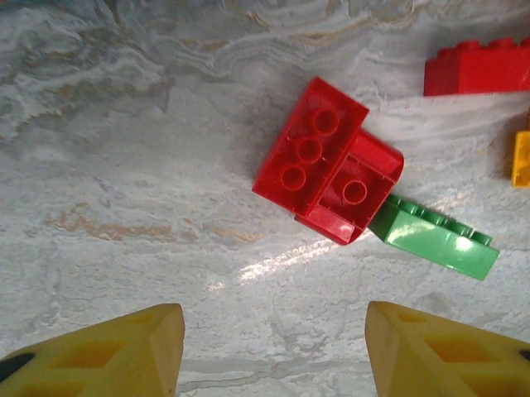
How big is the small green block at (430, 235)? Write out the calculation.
Actual size ≈ 6.7 cm
Edges: (377, 213), (494, 262)
Size in pixels = √((494 - 377)² + (262 - 213)²) = 127 px
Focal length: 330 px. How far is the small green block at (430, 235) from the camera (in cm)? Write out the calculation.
Distance = focal length · actual size / size in pixels = 330 · 6.7 / 127 = 17.4 cm
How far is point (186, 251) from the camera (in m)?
0.20
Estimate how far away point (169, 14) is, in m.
0.16
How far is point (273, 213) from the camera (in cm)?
19.2
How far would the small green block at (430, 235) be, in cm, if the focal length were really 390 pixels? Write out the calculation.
Distance = focal length · actual size / size in pixels = 390 · 6.7 / 127 = 20.6 cm
